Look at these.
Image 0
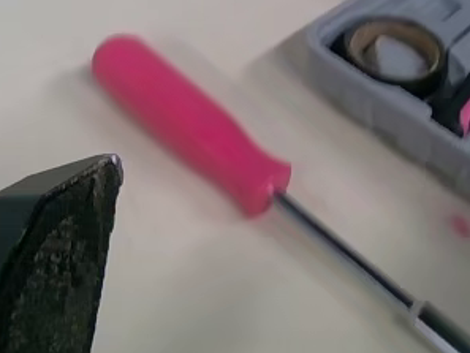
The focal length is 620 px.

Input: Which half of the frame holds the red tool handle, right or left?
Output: left
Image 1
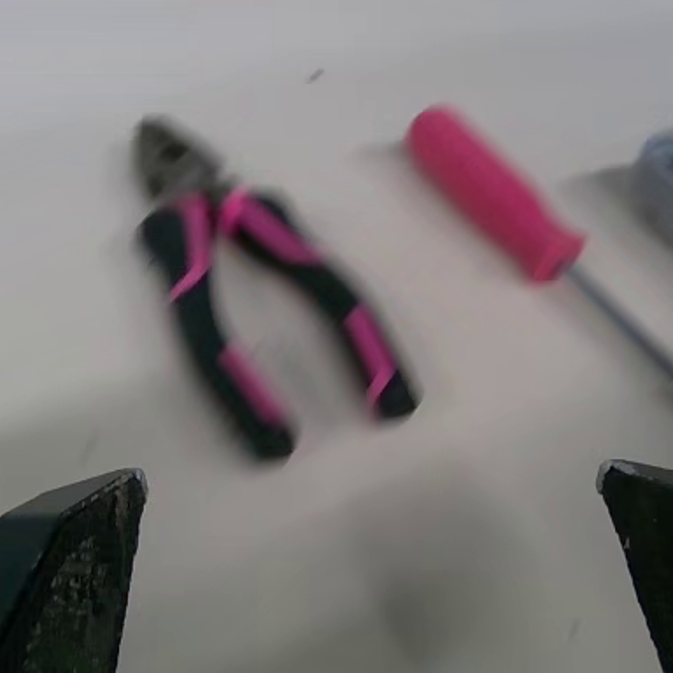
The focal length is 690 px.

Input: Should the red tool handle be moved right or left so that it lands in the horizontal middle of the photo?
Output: left
